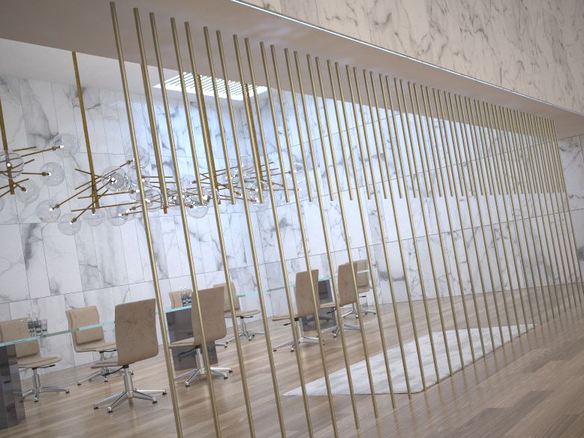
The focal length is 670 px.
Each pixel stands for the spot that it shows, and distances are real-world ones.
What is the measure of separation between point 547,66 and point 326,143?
22.4 feet

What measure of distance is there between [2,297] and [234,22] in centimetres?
831

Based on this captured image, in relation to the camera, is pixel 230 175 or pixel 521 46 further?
pixel 521 46

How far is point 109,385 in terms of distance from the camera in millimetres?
8218

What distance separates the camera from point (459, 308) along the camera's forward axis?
408 inches

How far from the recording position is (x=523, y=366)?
17.1 feet

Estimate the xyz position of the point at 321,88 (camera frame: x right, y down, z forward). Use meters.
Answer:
(0.20, -0.87, 4.51)

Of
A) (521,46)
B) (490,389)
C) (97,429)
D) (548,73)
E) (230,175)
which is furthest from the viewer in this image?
(548,73)

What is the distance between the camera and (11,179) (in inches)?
284

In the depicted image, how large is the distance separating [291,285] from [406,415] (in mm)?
4810

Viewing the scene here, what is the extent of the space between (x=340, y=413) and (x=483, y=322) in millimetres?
4119

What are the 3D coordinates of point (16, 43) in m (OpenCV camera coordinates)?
(-4.07, -2.59, 10.03)

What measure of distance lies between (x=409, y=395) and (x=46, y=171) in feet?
16.5

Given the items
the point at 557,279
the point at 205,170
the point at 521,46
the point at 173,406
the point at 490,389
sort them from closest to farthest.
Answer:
1. the point at 173,406
2. the point at 490,389
3. the point at 521,46
4. the point at 557,279
5. the point at 205,170

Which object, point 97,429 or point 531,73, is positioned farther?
point 531,73

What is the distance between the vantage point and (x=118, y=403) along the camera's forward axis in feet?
21.0

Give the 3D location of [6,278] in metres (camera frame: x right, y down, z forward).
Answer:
(-4.55, 0.95, 10.67)

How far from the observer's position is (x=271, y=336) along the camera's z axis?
430 inches

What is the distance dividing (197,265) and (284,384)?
8038 millimetres

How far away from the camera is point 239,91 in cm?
1486

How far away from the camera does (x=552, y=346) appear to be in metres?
5.88

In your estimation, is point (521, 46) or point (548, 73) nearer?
point (521, 46)

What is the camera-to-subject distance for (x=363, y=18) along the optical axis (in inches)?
180
